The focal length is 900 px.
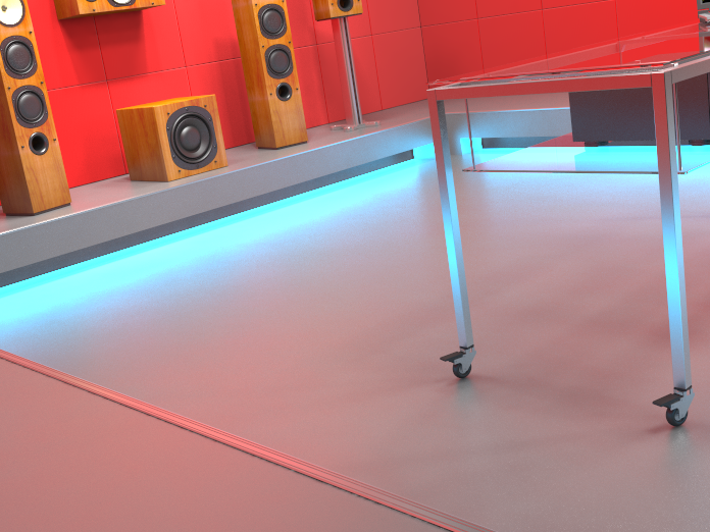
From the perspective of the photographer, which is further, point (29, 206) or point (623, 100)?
point (29, 206)

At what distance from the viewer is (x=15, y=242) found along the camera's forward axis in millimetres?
3583

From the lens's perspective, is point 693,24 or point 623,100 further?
point 693,24

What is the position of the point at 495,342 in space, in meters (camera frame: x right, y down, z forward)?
(0.36, 0.20, 2.32)

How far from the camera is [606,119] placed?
203 centimetres

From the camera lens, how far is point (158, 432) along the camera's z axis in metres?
1.46

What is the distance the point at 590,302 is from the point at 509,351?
39 centimetres

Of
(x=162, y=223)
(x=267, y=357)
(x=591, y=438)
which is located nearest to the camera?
(x=591, y=438)

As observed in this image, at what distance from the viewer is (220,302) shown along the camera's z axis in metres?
3.06

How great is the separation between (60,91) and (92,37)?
0.34 metres

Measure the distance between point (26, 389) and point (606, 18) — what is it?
4464 mm

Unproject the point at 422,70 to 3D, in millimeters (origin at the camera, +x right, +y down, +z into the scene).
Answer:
(477, -1375, 6339)

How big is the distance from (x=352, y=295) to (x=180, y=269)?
97cm

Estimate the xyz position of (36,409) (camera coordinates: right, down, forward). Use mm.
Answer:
(-580, 260, 1641)

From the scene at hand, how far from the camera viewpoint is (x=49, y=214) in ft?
12.6

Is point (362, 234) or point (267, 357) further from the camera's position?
point (362, 234)

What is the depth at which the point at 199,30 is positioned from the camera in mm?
5021

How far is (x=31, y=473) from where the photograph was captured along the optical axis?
1.38 meters

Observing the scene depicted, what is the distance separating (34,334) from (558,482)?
78.6 inches

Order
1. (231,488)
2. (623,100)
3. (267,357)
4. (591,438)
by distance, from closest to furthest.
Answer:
(231,488) → (591,438) → (623,100) → (267,357)

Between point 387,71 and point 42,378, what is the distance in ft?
15.2

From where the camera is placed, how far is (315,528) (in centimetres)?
111

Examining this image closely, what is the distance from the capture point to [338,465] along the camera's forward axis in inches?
71.1
